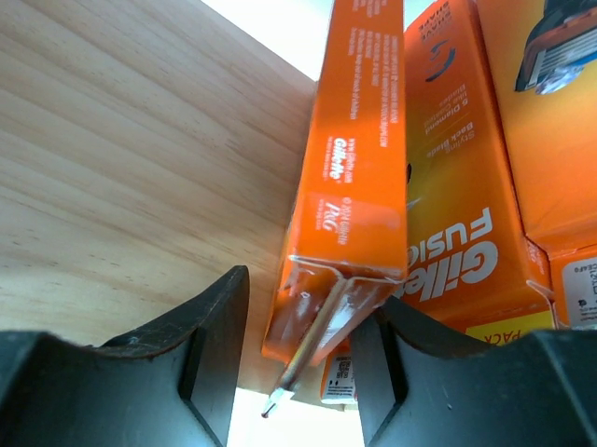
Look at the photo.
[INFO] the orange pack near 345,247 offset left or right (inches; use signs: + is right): 0.5
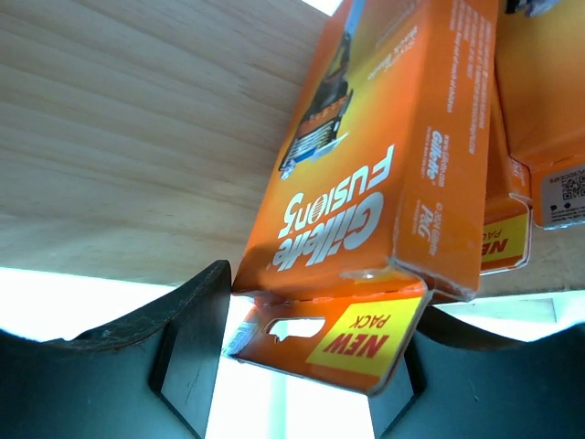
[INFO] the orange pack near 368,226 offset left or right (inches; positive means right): 0.8
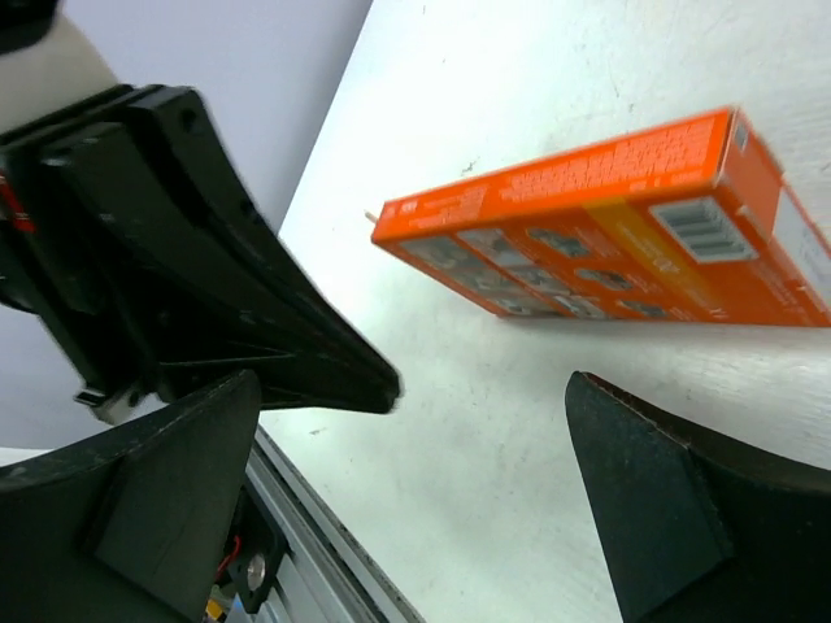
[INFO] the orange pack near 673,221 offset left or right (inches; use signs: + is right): 3.2
